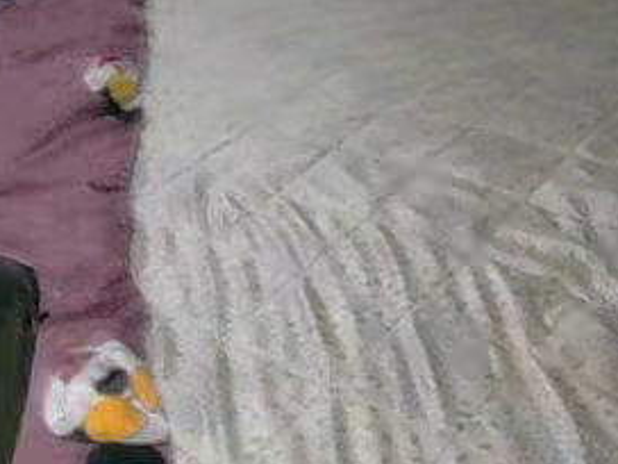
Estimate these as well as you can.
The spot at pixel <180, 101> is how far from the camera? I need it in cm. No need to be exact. 96
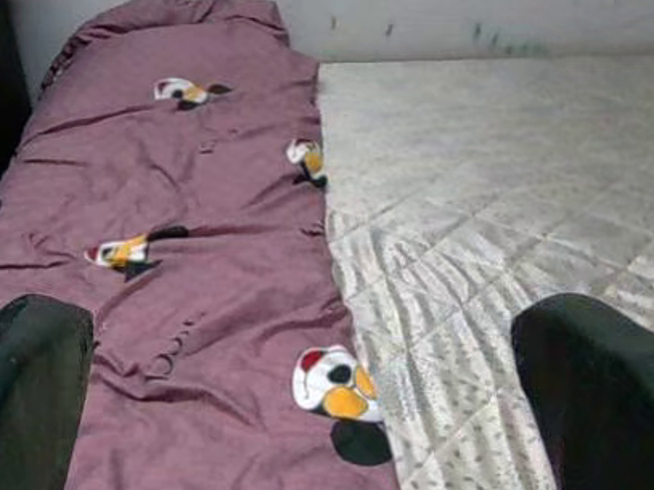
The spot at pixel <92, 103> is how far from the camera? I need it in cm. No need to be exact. 105
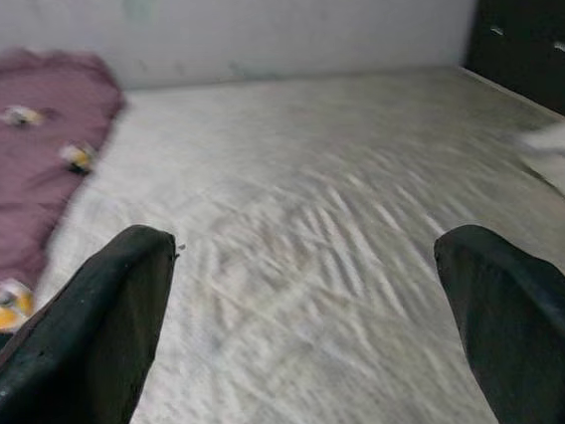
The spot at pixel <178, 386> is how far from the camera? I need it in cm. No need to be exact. 47
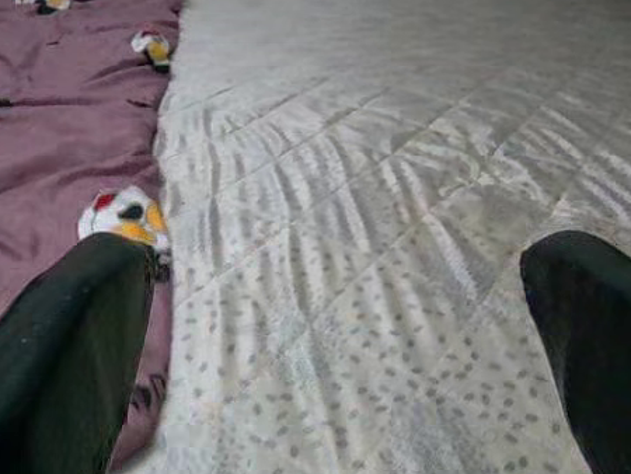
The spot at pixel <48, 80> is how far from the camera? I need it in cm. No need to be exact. 73
